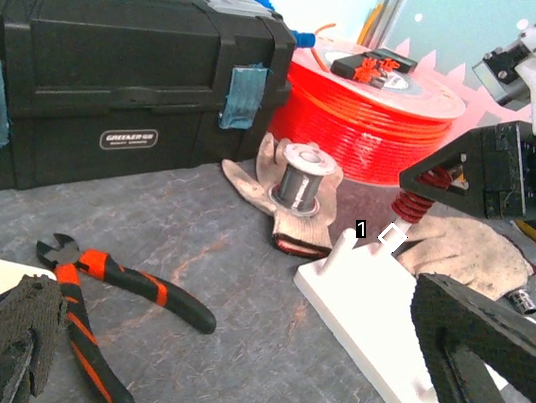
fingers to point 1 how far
Approx. 31.0cm.

